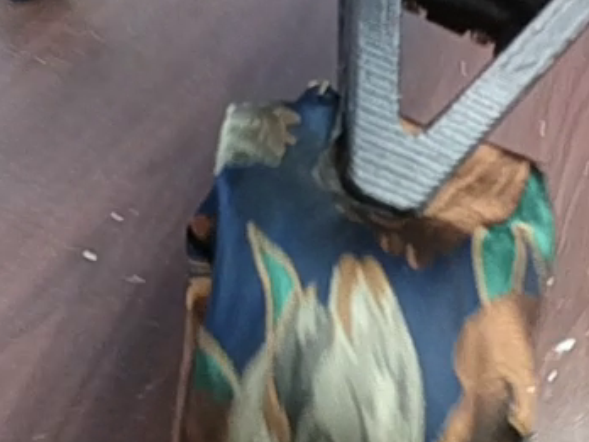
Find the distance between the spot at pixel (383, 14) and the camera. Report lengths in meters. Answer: 0.10 meters.
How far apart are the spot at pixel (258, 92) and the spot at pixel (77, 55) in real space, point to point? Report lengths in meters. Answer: 0.12 meters.
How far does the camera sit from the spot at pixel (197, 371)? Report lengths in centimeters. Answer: 8 centimeters.
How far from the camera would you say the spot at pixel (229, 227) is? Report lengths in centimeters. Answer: 8 centimeters.
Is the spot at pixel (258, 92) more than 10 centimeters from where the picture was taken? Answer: Yes.
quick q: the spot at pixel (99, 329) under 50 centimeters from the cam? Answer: Yes.
